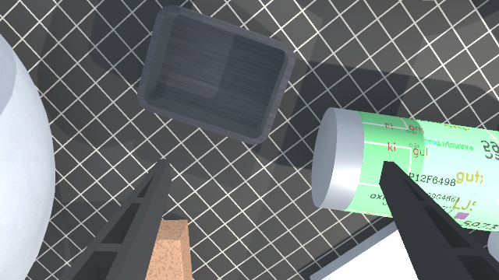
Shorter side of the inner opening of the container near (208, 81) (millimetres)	55
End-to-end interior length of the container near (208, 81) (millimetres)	74
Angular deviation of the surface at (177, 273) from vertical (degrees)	89
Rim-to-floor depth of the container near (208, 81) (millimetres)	29
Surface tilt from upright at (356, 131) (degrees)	40
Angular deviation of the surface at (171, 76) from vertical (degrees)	90
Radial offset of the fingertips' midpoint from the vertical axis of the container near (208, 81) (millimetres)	43
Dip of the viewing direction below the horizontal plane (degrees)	74
